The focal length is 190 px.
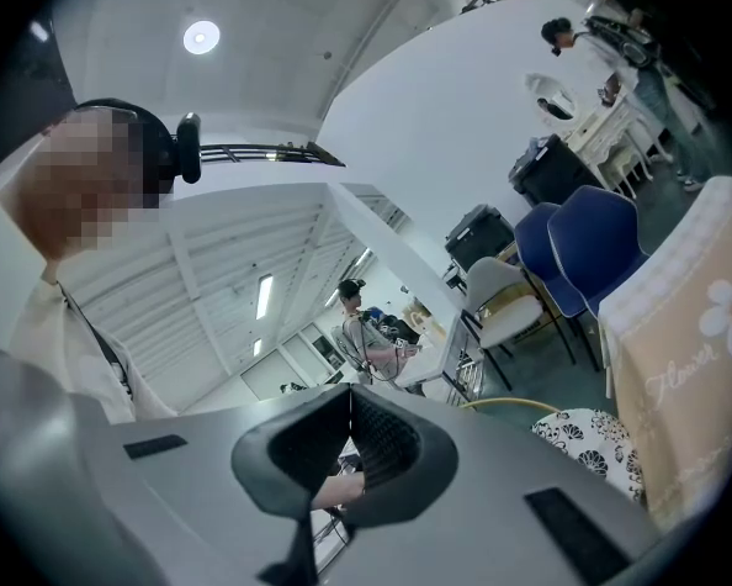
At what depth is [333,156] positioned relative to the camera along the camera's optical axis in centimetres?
235.4

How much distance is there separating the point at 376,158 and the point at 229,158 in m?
1.82

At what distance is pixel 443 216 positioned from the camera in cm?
204.1

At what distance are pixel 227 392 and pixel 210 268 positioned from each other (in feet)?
11.36

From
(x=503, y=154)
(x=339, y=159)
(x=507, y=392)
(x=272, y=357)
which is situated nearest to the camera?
(x=507, y=392)

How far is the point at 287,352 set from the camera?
4030mm

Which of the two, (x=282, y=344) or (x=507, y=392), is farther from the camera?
(x=282, y=344)

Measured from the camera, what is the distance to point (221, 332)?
231.7 centimetres

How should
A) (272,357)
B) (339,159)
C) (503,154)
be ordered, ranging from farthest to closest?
(272,357) > (339,159) > (503,154)

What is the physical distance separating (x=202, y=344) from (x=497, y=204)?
4268 millimetres

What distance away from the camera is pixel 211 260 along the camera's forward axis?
1515 mm

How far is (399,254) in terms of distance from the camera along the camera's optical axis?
1661mm

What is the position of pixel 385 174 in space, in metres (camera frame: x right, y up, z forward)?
(0.260, 1.509, 2.146)

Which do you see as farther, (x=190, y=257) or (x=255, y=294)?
(x=255, y=294)

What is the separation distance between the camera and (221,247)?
1.52m

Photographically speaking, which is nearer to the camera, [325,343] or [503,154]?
[503,154]

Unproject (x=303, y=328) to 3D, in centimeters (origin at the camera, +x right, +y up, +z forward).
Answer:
(-148.3, -86.0, 425.2)

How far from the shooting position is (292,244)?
2.38 metres

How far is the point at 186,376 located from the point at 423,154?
482.7 centimetres

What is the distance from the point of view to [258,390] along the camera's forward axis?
3550mm

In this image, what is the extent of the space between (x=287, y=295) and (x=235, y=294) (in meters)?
1.08

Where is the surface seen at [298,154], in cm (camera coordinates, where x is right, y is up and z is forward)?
(-98.3, 209.8, 232.5)

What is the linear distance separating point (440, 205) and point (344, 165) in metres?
1.52
